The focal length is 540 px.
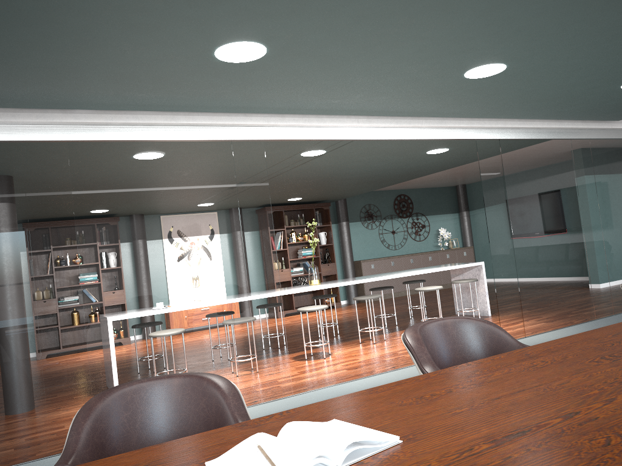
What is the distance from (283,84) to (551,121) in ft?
10.2

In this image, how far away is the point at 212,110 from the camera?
11.3 ft

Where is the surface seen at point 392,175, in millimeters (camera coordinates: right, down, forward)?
(1158, -822, 7635)

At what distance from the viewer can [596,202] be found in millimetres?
5408

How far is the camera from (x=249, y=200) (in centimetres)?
370

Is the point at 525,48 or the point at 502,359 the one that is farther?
the point at 525,48

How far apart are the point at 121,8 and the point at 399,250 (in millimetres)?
9856

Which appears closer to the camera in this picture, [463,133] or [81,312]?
[81,312]

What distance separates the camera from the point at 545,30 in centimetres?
273

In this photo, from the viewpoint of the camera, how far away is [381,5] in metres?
2.24

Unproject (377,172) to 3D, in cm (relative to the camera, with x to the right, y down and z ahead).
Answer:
(88, -81, 715)

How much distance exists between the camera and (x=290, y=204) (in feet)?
33.4

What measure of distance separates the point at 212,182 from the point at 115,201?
0.63 meters

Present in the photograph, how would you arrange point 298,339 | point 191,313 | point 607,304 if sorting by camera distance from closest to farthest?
point 191,313, point 607,304, point 298,339

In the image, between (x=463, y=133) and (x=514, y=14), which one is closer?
(x=514, y=14)

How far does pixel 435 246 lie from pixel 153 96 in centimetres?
964

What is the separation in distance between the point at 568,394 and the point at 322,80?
7.92ft

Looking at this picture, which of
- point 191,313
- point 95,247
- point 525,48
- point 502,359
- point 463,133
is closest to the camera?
point 502,359

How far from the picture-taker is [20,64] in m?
2.40

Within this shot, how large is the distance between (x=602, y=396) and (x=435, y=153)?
527cm

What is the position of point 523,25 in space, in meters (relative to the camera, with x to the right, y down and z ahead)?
(1.04, -1.02, 2.64)

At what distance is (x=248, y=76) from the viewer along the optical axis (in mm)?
2892

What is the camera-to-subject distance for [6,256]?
9.82ft
